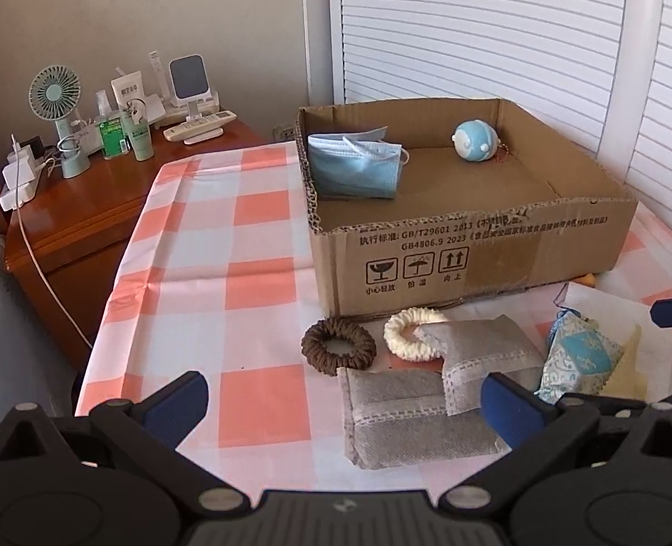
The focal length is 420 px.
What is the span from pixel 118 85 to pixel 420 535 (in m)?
0.72

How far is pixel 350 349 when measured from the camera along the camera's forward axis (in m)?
0.27

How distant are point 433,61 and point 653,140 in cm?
46.5

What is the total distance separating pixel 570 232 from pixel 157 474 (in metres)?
0.30

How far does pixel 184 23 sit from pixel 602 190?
901 mm

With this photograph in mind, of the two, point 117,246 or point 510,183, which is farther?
point 117,246

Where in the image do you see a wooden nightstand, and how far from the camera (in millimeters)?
[84,212], 551 millimeters

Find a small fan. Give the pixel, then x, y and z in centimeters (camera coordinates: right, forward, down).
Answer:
[56, 95], at (-50.0, 57.8, -31.7)

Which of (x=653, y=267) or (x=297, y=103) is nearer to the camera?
(x=653, y=267)

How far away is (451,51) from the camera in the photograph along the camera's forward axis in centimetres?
68.2

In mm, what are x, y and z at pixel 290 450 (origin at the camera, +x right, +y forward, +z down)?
(-26, 223, 101)

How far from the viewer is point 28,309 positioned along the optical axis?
1.774 ft

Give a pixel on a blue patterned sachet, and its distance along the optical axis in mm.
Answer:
[581, 357], 207 mm

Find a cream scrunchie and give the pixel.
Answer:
[414, 334]

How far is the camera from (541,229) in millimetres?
264

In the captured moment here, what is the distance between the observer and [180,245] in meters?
0.37

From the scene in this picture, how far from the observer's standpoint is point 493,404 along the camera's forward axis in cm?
12.2

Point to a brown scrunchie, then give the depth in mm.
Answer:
(338,347), 272 mm

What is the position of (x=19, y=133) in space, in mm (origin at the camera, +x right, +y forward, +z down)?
(-703, 699, -309)

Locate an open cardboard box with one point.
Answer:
(468, 247)

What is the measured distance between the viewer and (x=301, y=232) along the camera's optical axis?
1.242 ft

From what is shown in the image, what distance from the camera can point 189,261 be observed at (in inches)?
13.83

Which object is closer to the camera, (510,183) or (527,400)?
(527,400)
